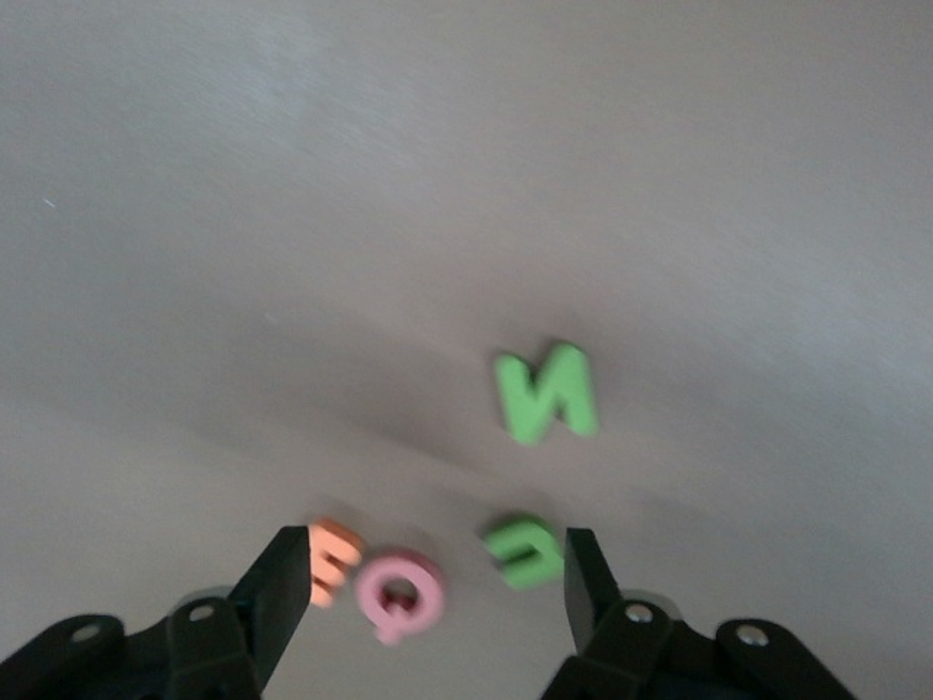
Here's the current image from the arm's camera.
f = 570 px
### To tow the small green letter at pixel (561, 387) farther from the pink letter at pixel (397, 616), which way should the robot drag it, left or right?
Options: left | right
right

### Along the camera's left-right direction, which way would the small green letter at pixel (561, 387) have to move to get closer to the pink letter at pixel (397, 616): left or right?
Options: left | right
left

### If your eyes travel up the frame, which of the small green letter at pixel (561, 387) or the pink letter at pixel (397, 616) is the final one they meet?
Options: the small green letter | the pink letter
the small green letter

